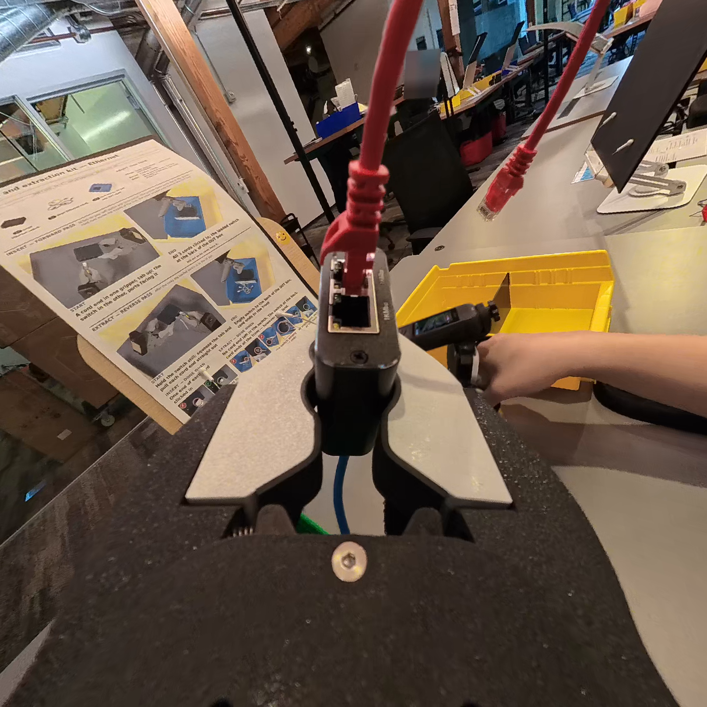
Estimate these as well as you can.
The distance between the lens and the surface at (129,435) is 2.4 m.
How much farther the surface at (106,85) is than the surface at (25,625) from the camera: 1.6 m.
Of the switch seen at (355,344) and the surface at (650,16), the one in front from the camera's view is the switch seen at (355,344).
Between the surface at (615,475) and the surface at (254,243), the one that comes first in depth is the surface at (615,475).
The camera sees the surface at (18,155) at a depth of 2.8 m.
